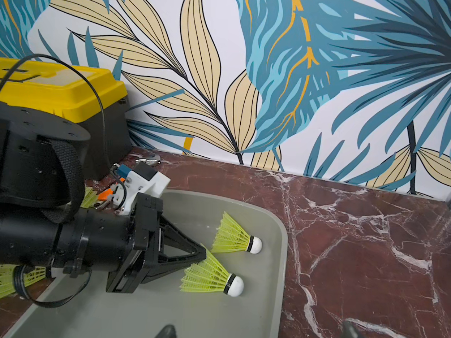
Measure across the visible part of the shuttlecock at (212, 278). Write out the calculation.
True size ≈ 4.6 cm
Edges: (211, 292), (215, 257)
Apparent size = √((215 - 211)² + (292 - 257)²) = 35 px
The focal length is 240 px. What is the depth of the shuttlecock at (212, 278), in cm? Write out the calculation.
Depth = focal length × true size / apparent size = 240 × 4.6 / 35 = 31.5 cm
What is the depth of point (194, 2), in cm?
48.0
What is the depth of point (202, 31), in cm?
50.5
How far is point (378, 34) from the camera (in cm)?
45.6
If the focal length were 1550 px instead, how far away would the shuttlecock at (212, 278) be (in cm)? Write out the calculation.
Depth = focal length × true size / apparent size = 1550 × 4.6 / 35 = 203.7 cm
